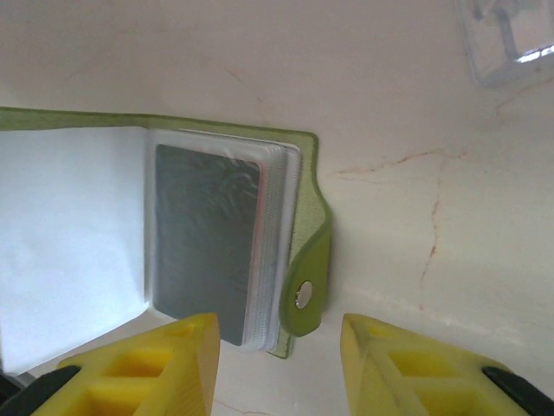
In this photo, of the spot at [340, 138] and the spot at [102, 283], the one closer to the camera is the spot at [340, 138].
Along the camera's viewing axis, the spot at [270, 260] is 0.15 m out.
The distance from the camera to the spot at [260, 30] is 0.14 m.
Of the pair the spot at [379, 127] and the spot at [106, 276], the one farther out is the spot at [106, 276].
